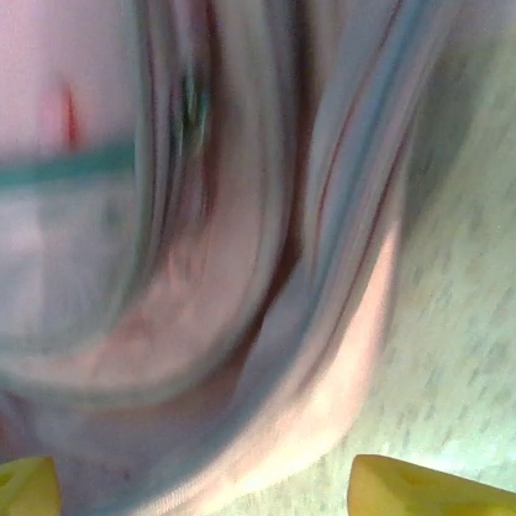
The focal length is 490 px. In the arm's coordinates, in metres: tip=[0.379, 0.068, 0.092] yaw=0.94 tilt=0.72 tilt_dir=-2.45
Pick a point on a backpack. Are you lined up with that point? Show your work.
Backpack: at (191, 247)
Where the gripper would land, going straight down: (369, 352)
Offset right in the picture ≈ -0.040 m
Offset up in the picture ≈ 0.035 m
Picture right, in the arm's axes = (cos(yaw), sin(yaw)) = (cos(0.94), sin(0.94)) = (0.590, 0.808)
Picture up, in the arm's axes = (-sin(yaw), cos(yaw)) = (-0.808, 0.590)
Move = offset right * picture right + offset up * picture up = -0.040 * (0.590, 0.808) + 0.035 * (-0.808, 0.590) = (-0.052, -0.012) m
New position = tip + move = (0.379, 0.068) + (-0.052, -0.012) = (0.327, 0.056) m
Distance to move = sqrt((-0.052)^2 + (-0.012)^2) = 0.053 m
Lined up (within 0.02 m)? 0.053 >= 0.02, so no
